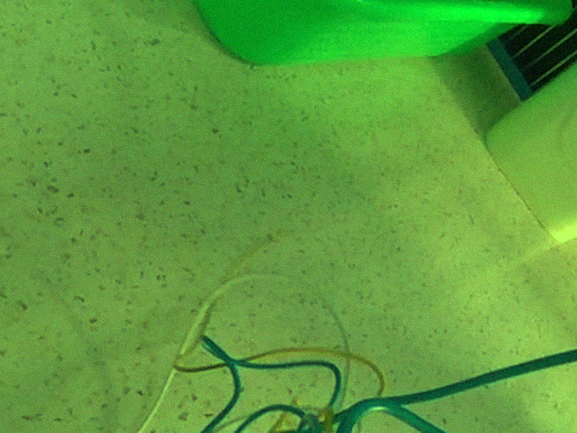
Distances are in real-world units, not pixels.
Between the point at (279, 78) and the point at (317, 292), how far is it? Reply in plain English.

About 5.8 inches.

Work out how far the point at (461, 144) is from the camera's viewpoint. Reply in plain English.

About 19.8 inches.

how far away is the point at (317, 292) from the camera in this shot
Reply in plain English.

Approximately 13.2 inches.

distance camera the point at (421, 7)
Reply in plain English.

That's 13.6 inches.

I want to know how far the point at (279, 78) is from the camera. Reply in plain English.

It's 15.9 inches away.

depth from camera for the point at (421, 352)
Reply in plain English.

It's roughly 14.1 inches from the lens.

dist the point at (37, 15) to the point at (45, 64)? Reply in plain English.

They're about 1.2 inches apart.

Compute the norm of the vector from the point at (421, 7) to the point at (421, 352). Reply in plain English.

Estimated: 7.7 inches.

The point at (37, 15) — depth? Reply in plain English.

The camera is 12.5 inches from the point at (37, 15).

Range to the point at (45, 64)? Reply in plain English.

Its depth is about 12.1 inches.

